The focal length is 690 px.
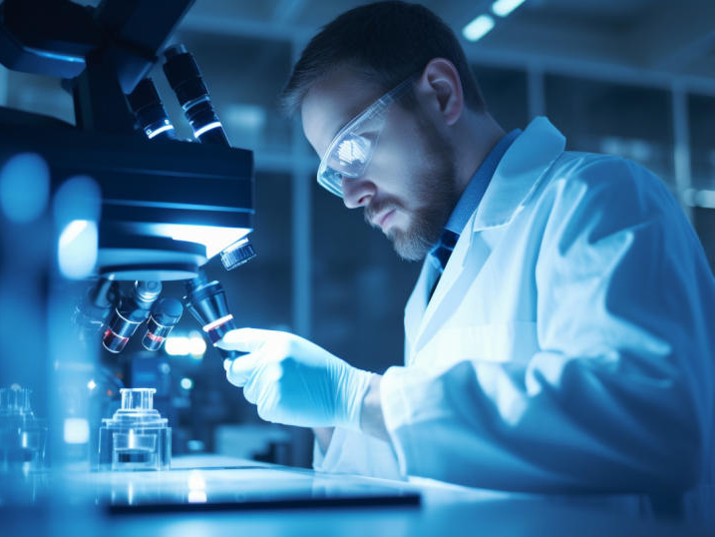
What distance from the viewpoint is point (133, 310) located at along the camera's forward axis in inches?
37.6

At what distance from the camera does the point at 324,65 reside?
142 centimetres

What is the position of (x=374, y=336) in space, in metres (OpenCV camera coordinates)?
(0.10, 0.39, 3.99)

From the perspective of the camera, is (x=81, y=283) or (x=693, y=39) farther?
(x=693, y=39)

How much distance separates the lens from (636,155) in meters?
4.39

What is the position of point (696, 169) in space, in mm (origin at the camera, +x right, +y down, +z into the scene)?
(2181, -639, 4464)

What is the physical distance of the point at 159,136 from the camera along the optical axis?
0.89m

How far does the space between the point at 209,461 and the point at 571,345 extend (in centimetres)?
80

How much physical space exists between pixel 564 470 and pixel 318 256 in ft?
10.3

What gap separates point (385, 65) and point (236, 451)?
1.90m

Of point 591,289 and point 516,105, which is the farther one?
point 516,105

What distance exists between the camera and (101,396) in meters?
1.38

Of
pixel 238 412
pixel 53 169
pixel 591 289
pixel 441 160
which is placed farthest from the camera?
pixel 238 412

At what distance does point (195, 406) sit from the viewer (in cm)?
197

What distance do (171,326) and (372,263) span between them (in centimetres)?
305

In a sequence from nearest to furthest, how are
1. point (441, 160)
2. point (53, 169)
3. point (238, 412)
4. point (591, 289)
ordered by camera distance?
point (53, 169) < point (591, 289) < point (441, 160) < point (238, 412)

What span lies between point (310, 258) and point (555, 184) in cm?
269

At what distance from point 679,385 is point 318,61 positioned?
940 millimetres

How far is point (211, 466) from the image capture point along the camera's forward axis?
1.23m

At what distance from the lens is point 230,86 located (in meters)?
4.08

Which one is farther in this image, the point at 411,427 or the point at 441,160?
the point at 441,160

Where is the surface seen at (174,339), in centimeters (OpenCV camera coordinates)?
(-38, 15, 143)

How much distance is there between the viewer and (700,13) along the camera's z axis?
3898mm
